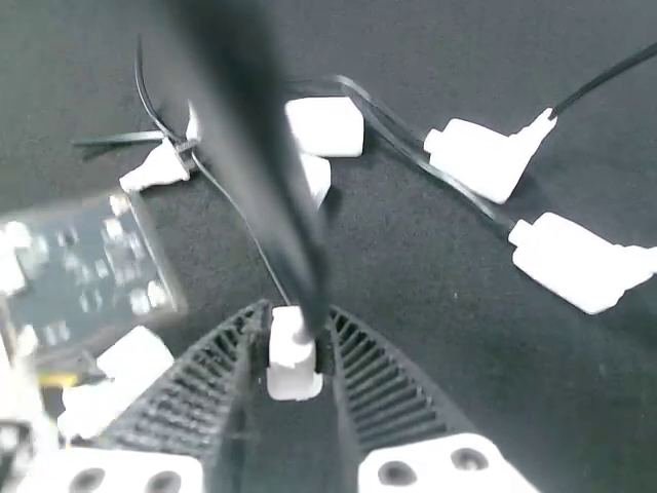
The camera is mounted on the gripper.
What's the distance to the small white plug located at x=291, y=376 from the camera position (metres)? ~0.121 m
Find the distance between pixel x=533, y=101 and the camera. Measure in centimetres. ~28.5 cm
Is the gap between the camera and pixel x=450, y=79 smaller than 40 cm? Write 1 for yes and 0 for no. 1
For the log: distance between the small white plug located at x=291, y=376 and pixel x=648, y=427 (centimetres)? ~18.7 cm
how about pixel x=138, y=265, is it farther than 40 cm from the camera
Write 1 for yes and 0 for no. 0
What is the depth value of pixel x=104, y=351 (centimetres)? ~24.2 cm
